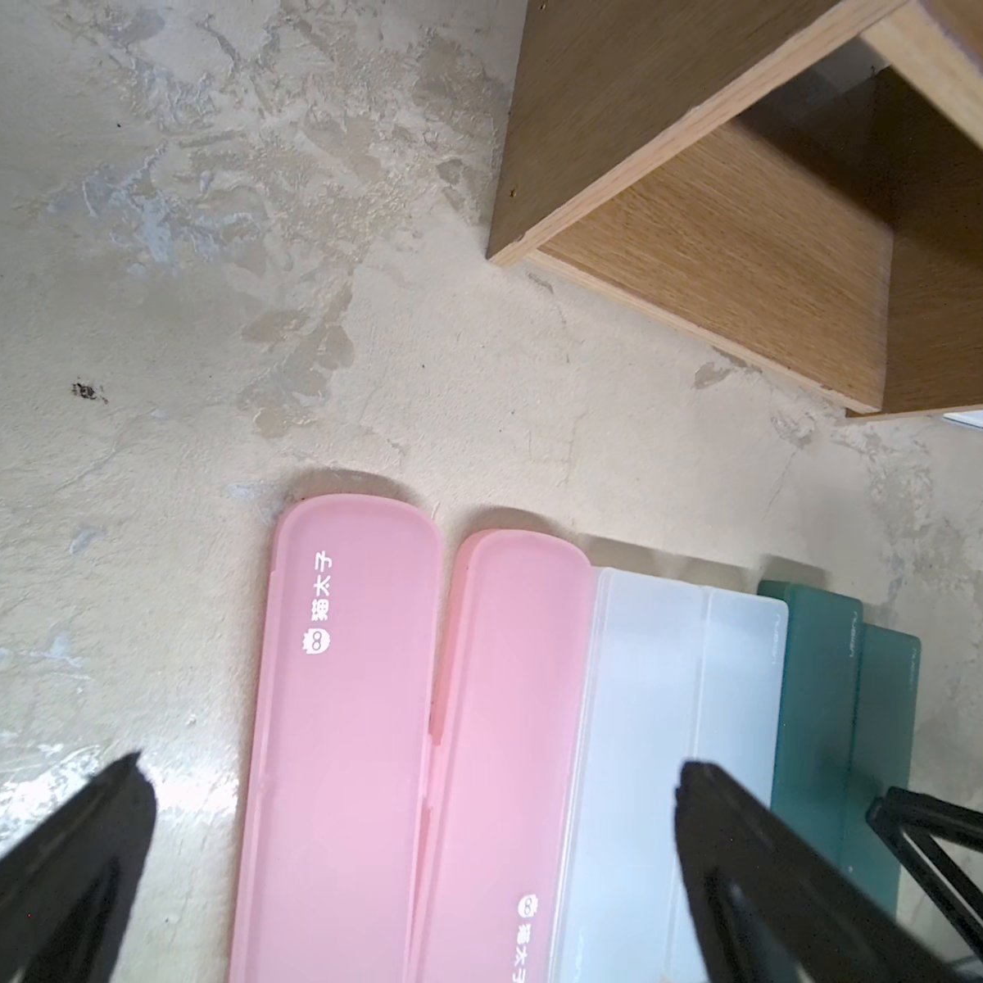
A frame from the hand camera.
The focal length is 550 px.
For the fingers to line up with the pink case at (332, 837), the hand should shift 37 millimeters left.
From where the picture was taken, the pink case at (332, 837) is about 223 millimeters away.
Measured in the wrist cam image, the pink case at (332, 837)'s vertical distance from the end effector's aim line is 134 millimeters down.
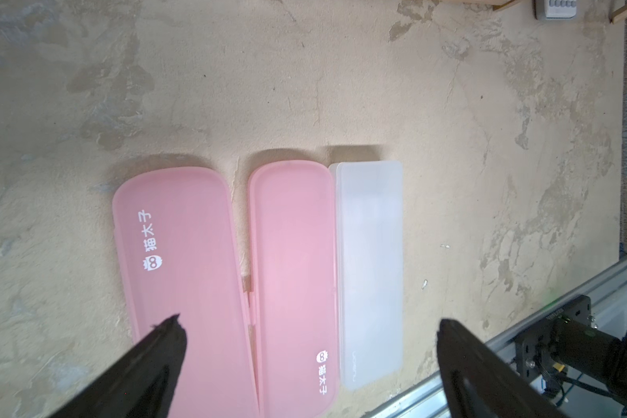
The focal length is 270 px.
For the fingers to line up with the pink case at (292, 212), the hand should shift 19 millimeters left.
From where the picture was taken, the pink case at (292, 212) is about 220 millimeters away.
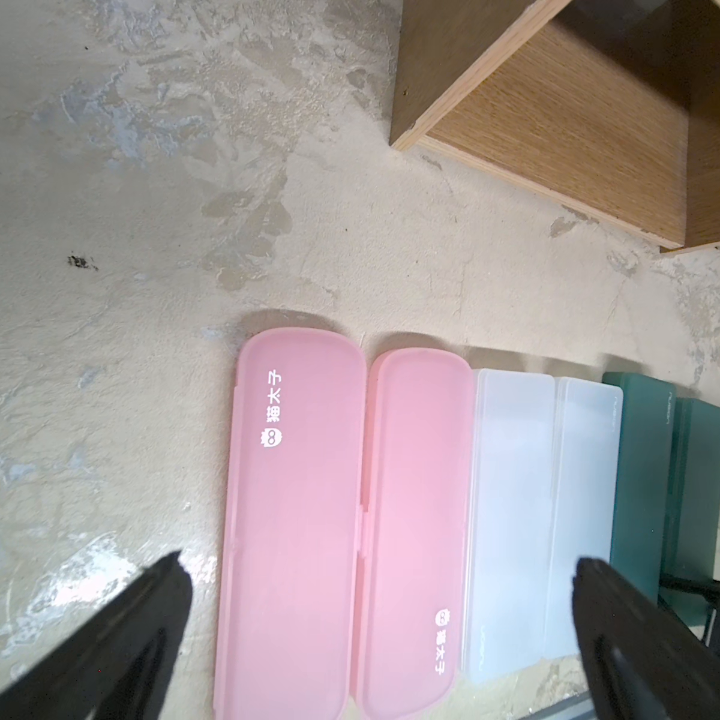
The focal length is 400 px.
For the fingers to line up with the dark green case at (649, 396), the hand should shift 236 millimeters right.
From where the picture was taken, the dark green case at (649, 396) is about 364 millimeters away.
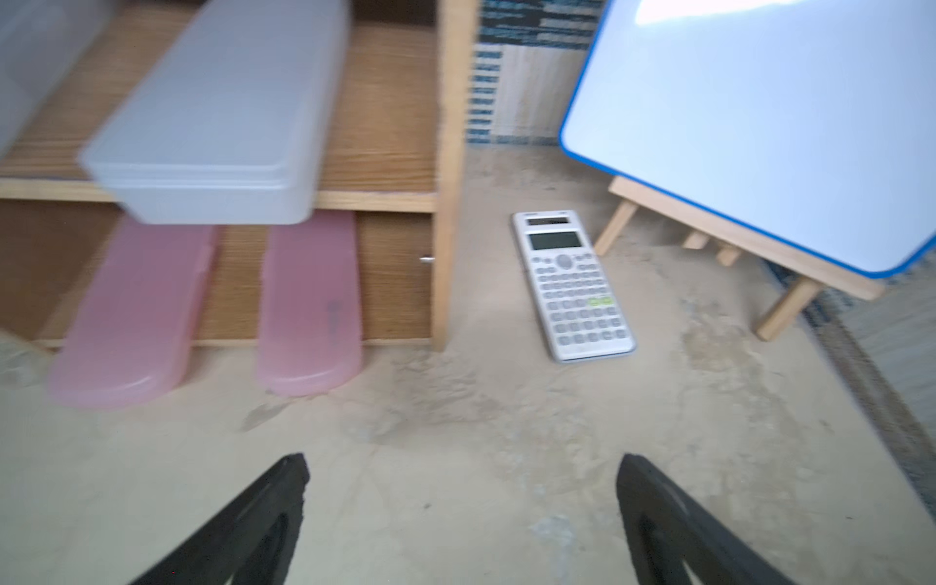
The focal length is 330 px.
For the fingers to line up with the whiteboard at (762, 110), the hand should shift 237 millimeters right.
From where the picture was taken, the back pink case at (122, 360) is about 235 millimeters away.
